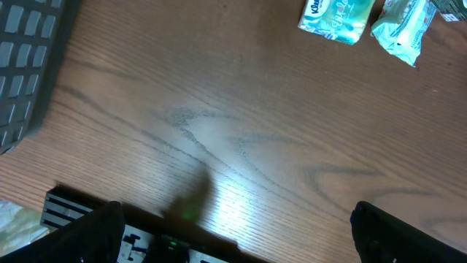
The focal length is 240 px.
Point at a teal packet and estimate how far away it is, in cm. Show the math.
Position in the image: (401, 25)
Endpoints: (381, 13), (423, 34)
Apparent span = √((423 − 381)² + (34 − 13)²) = 47 px
Real span ≈ 5.2 cm
Depth = focal length × real span ÷ apparent span = 240 × 5.2 ÷ 47 = 26.6 cm
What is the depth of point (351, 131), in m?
0.33
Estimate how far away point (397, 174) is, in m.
0.34
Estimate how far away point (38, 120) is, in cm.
33.3
